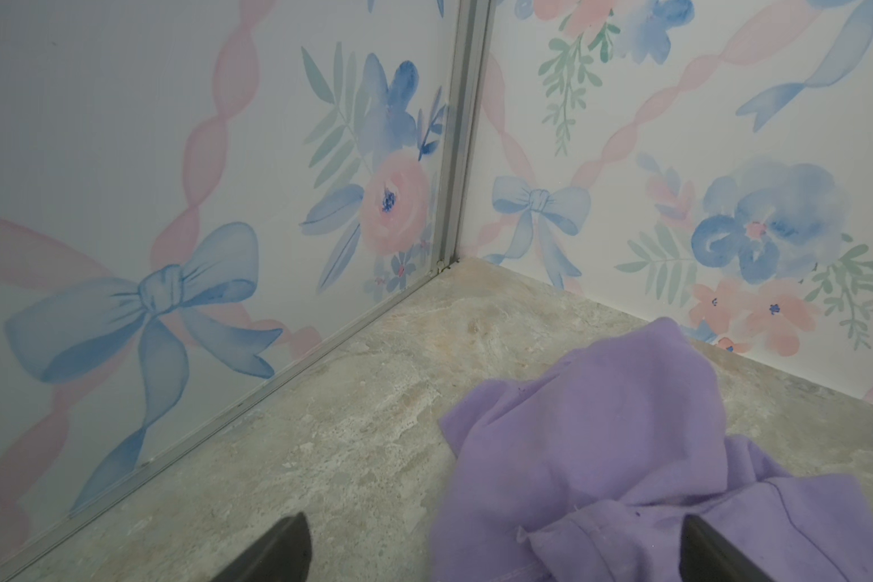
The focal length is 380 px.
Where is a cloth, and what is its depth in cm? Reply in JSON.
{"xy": [596, 451], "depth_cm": 18.6}
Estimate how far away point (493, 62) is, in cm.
49.4
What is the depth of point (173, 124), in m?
0.223
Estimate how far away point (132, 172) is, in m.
0.212
